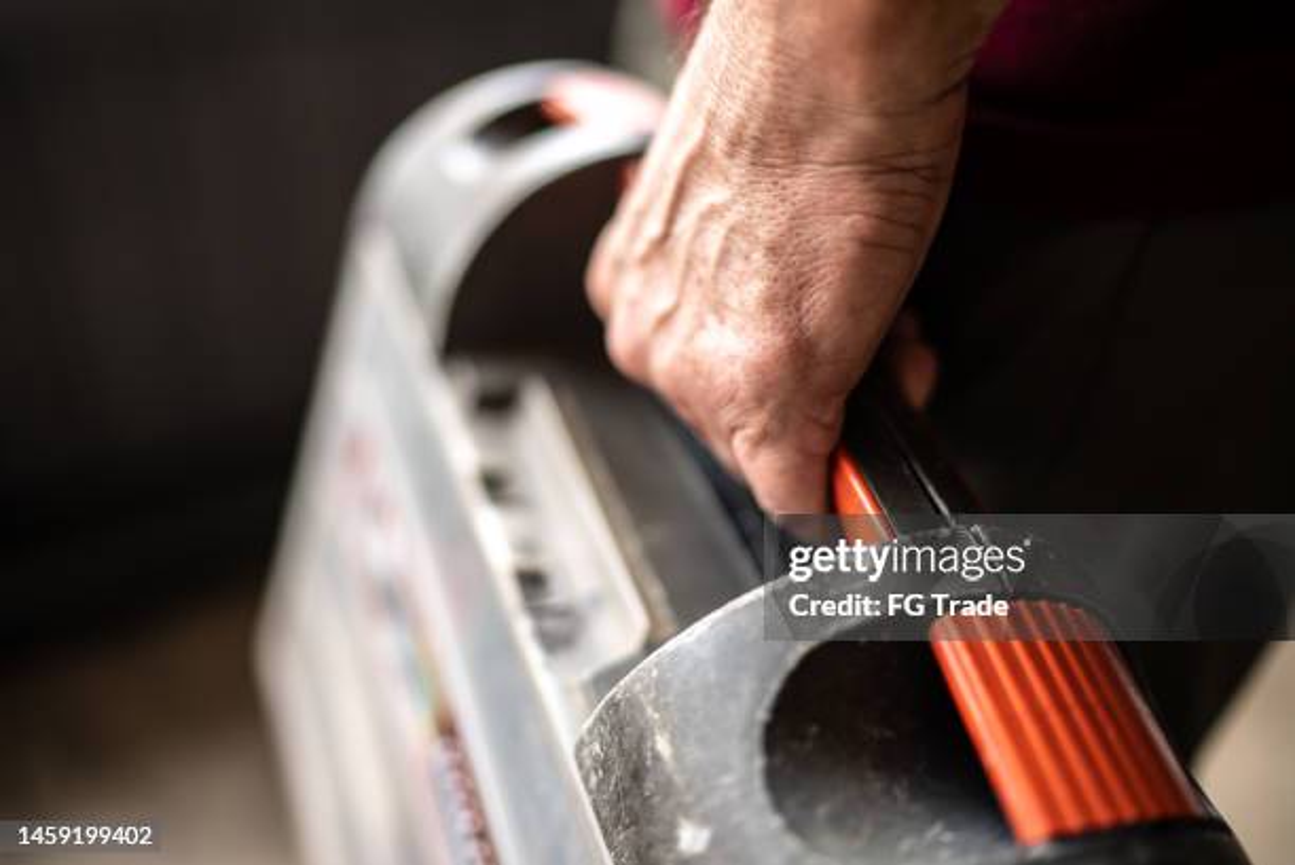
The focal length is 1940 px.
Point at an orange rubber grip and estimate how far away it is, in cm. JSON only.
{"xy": [1044, 705], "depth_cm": 42.6}
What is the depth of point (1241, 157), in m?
0.576
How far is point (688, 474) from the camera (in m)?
0.629
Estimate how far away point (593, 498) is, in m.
0.601
